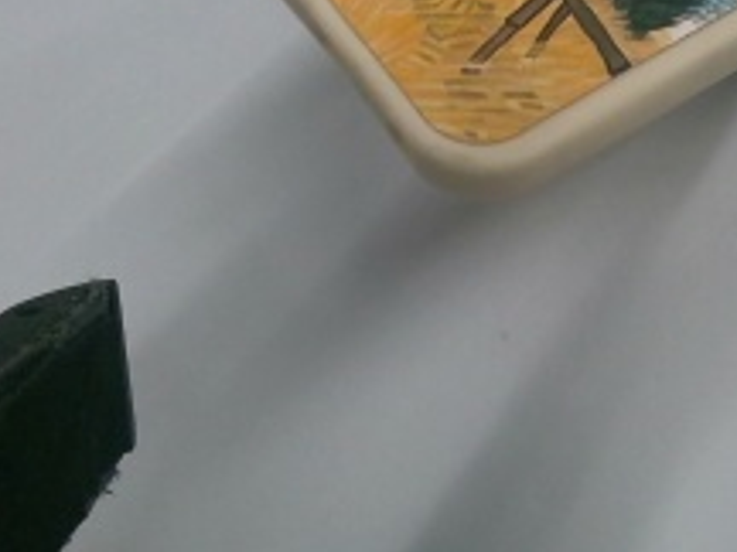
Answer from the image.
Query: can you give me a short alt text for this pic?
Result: corner of a cream-rimmed illustrated item on a pale surface
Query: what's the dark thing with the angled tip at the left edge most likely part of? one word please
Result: gripper
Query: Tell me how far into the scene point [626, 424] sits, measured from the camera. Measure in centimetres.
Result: about 17.7 centimeters
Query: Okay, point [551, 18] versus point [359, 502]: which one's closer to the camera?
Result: point [551, 18]
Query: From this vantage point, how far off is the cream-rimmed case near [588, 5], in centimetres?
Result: about 12.5 centimeters
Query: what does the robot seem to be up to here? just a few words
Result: maybe reaching for the cream-edged item
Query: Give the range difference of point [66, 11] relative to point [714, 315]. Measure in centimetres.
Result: about 6.5 centimeters
